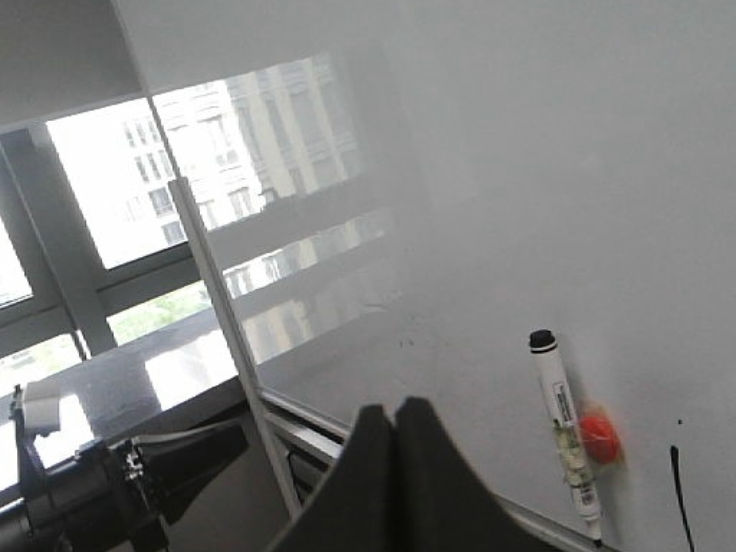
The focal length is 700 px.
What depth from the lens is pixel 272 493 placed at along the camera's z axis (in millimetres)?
1075

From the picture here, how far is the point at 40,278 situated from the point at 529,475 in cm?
159.0

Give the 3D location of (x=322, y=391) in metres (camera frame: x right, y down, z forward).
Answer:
(-0.050, 0.128, 0.783)

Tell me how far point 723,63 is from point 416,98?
20.7cm

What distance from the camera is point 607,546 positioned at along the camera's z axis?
1.460ft

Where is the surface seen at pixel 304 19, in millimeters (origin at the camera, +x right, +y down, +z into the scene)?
(-47, -188, 517)

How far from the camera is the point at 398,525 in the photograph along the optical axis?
90mm

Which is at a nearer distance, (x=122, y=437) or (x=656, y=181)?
(x=656, y=181)

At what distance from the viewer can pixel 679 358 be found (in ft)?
1.09

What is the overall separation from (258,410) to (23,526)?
0.58 m

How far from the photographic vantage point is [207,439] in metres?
0.49

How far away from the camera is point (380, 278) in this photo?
0.57 meters

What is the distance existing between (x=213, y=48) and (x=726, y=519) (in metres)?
0.58

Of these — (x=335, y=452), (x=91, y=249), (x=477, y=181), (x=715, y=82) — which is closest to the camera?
(x=715, y=82)

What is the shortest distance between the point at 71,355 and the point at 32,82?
0.72m

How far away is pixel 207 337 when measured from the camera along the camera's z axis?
134.8cm

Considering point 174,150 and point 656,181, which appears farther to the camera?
point 174,150

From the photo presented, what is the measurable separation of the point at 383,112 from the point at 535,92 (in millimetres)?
149

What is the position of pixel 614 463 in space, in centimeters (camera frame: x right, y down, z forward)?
(14.1, 10.7, 40.2)

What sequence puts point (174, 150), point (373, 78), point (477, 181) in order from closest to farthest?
point (477, 181), point (373, 78), point (174, 150)

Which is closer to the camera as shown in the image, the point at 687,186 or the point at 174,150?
the point at 687,186

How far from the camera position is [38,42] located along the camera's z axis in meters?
1.38

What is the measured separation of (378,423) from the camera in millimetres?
103
